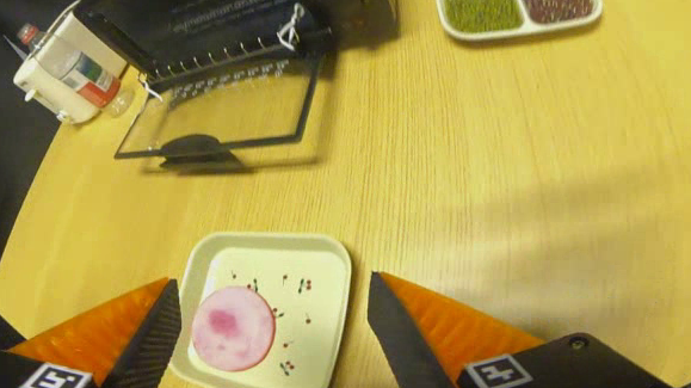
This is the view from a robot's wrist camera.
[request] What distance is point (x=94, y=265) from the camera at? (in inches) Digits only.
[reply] 14.5
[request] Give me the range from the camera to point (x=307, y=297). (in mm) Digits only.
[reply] 264
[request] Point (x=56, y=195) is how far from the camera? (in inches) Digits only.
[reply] 19.0
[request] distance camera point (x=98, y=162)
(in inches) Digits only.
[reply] 18.4
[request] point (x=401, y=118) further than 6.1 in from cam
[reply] yes
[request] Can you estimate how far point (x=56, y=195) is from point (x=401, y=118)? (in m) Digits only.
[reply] 0.534
